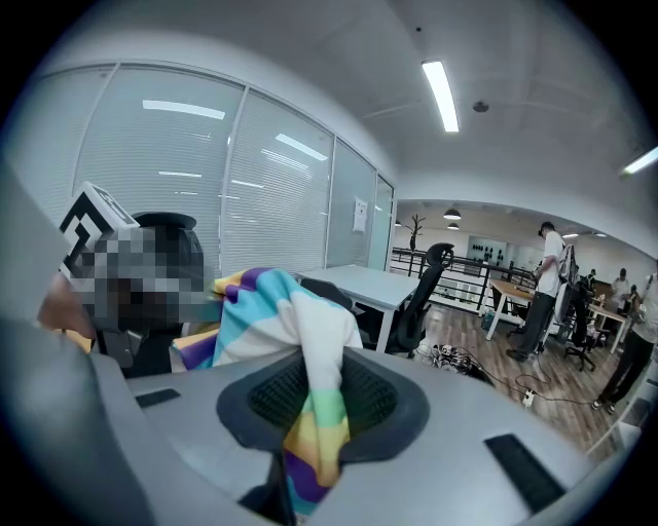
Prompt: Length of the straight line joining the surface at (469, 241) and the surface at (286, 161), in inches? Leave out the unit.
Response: 238.3

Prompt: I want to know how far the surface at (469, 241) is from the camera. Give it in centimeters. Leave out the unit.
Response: 426.8

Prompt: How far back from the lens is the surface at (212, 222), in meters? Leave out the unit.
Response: 0.885

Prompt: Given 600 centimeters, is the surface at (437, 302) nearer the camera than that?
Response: Yep.

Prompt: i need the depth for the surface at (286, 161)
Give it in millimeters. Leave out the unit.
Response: 1173

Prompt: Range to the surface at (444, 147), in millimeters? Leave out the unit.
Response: 2185

